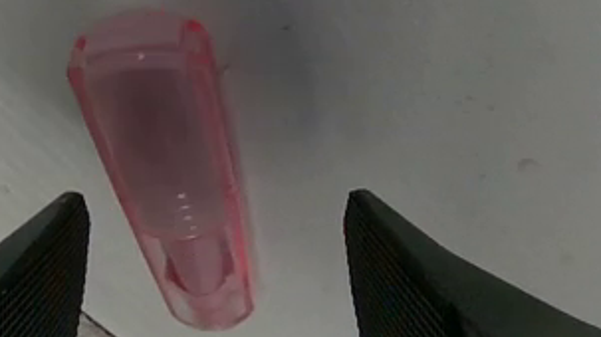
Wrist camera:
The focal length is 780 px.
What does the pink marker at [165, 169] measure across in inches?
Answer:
1.0 inches
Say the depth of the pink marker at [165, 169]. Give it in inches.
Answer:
6.1 inches
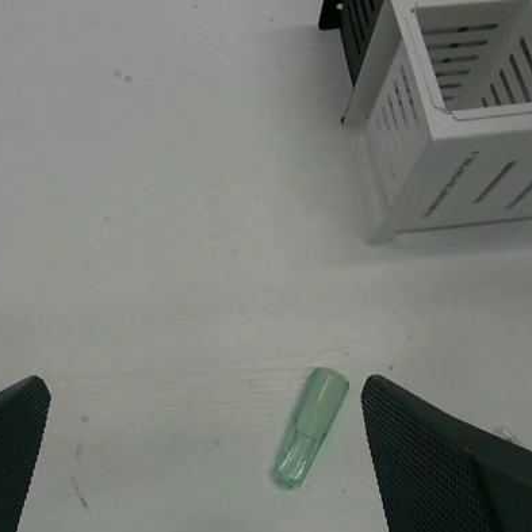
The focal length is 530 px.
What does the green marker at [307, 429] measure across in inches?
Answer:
1.0 inches
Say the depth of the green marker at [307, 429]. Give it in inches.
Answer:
13.9 inches
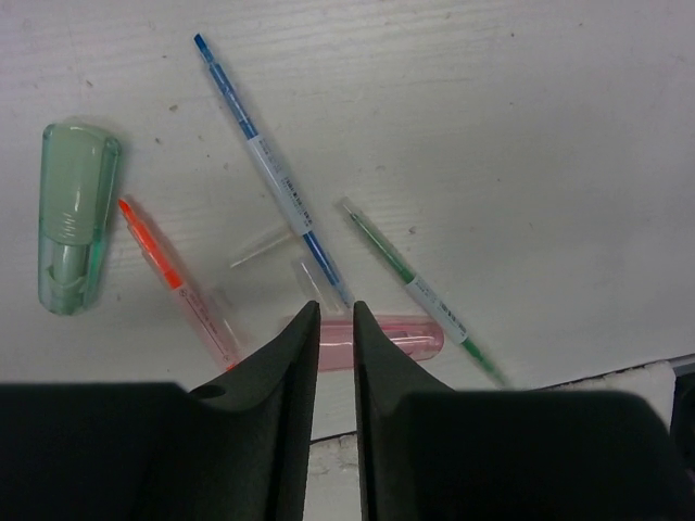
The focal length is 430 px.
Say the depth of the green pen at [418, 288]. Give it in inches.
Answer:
8.6 inches
